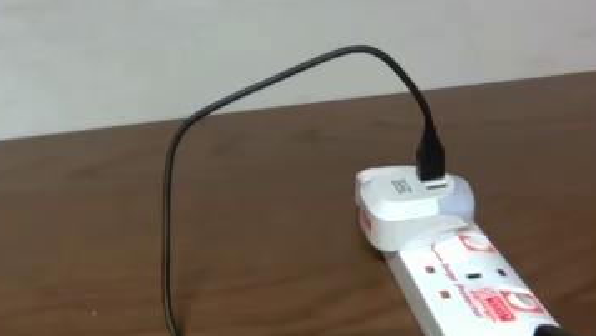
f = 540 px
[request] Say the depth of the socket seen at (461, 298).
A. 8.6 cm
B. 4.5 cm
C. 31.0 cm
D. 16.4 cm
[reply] C
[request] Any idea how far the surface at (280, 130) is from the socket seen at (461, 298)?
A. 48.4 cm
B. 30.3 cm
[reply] B
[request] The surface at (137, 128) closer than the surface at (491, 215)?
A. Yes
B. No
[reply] B
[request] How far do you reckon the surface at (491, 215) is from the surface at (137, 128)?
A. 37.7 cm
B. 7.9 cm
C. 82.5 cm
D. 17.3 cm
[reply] A
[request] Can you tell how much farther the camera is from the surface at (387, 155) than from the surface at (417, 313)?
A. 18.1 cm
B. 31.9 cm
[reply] A
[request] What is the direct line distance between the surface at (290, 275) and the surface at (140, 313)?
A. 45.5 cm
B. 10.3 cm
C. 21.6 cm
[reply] B
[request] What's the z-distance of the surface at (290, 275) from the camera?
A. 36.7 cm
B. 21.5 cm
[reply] A
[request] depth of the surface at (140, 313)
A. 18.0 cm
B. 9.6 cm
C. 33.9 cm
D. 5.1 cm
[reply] C
